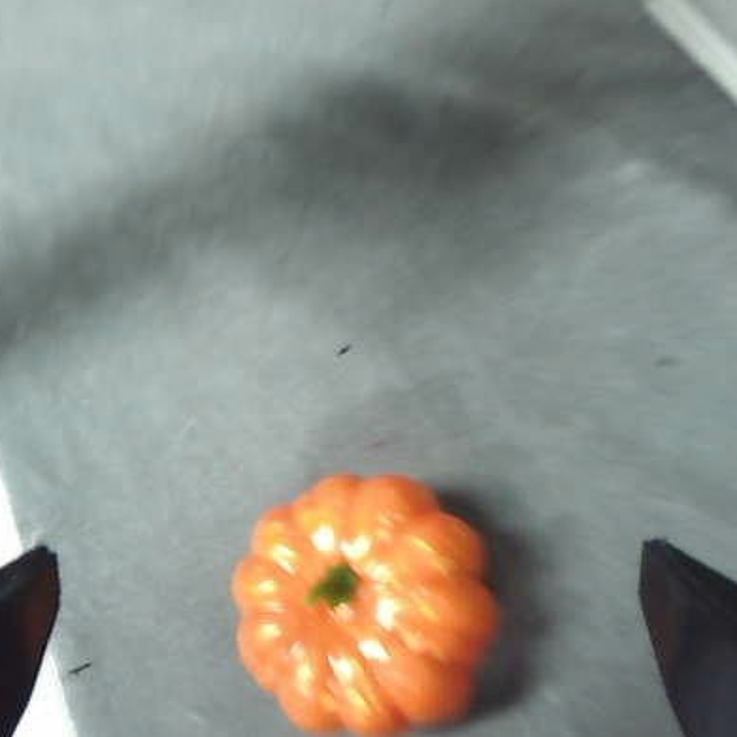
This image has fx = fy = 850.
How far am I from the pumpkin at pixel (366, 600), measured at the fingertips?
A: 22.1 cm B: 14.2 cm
B: 14.2 cm
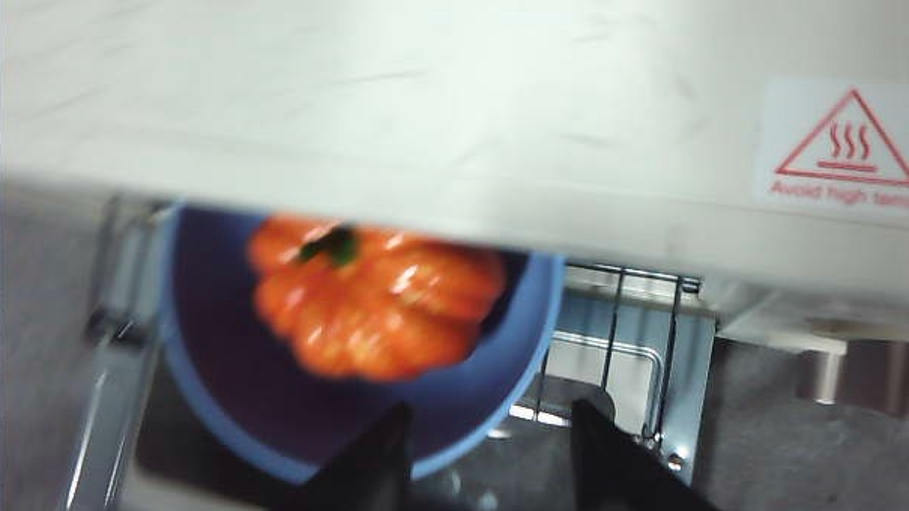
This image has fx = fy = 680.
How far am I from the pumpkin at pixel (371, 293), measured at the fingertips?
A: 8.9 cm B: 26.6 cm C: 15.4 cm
A: 8.9 cm
